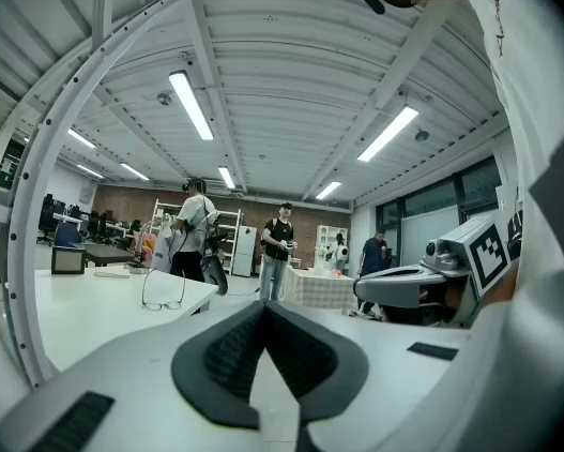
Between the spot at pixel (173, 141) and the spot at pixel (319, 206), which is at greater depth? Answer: spot at pixel (319, 206)
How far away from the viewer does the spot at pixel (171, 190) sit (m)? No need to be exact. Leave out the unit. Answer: 4.3
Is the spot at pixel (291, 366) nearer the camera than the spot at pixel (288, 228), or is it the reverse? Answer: spot at pixel (291, 366)
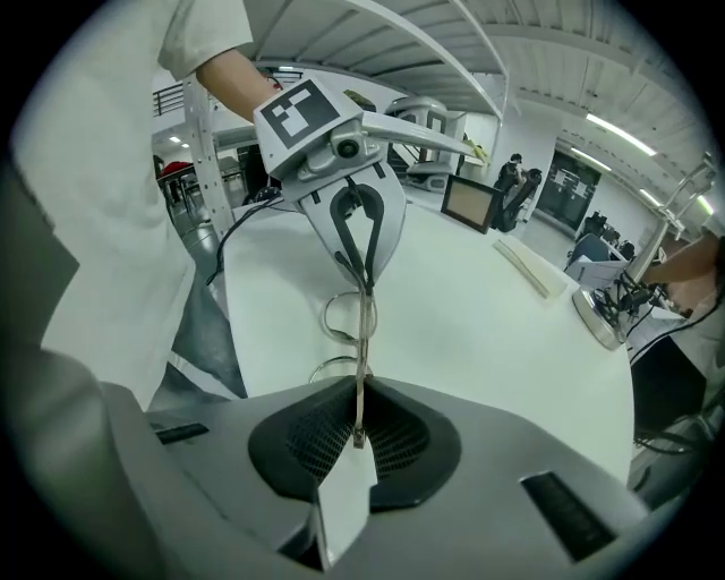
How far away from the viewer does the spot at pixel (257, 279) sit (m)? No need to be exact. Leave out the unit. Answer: 0.2
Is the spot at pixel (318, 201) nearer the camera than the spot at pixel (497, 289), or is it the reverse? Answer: spot at pixel (318, 201)
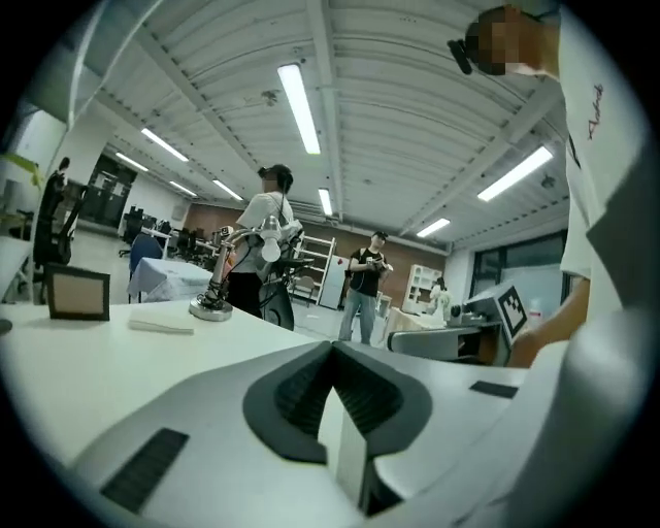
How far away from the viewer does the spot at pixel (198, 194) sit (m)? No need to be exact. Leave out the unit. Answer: 4.1
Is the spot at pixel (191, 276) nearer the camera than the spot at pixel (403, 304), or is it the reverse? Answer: spot at pixel (191, 276)
